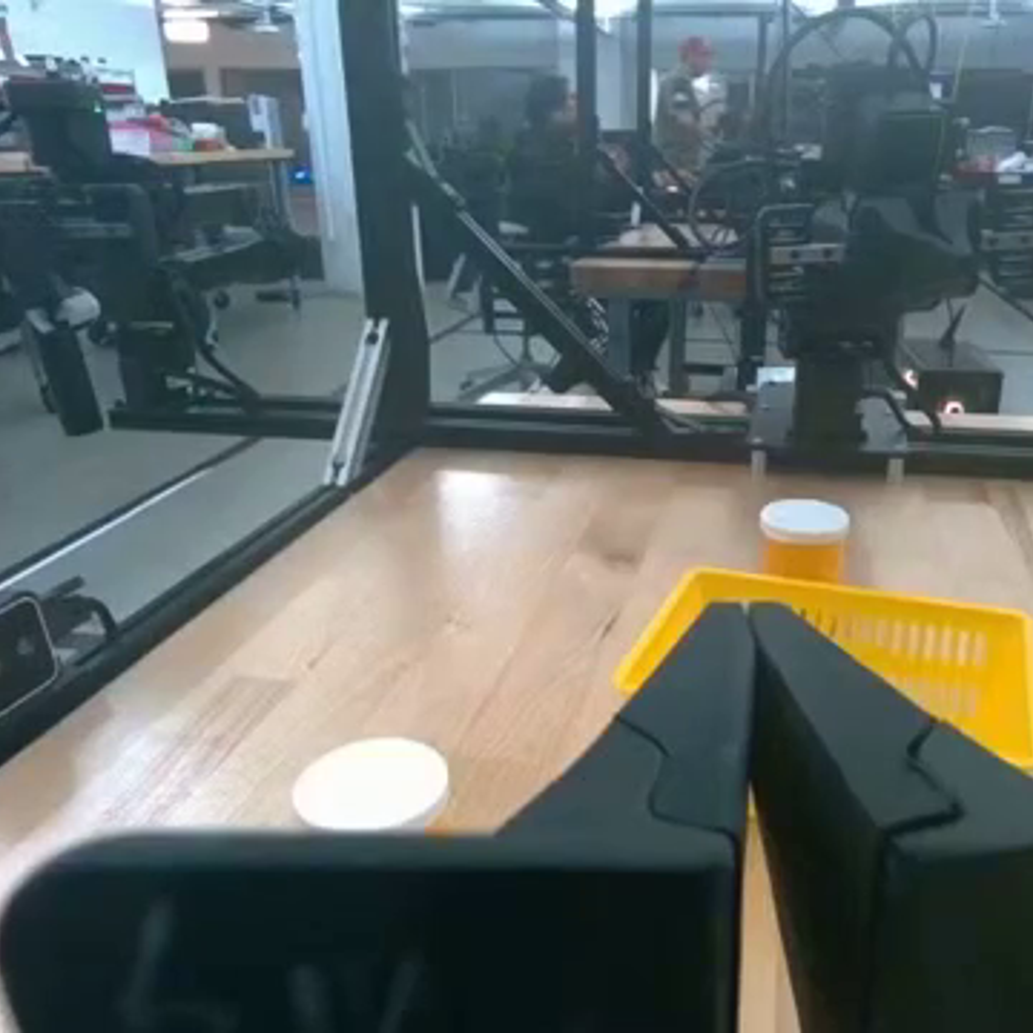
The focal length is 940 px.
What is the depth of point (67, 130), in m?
0.773
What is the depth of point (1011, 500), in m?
0.696
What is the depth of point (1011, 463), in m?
0.737
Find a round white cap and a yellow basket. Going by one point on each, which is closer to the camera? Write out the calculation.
Round white cap: at (371, 787), depth ≈ 27.8 cm
Yellow basket: at (951, 649), depth ≈ 40.0 cm
Comparison: 27.8 < 40.0
Closer: round white cap
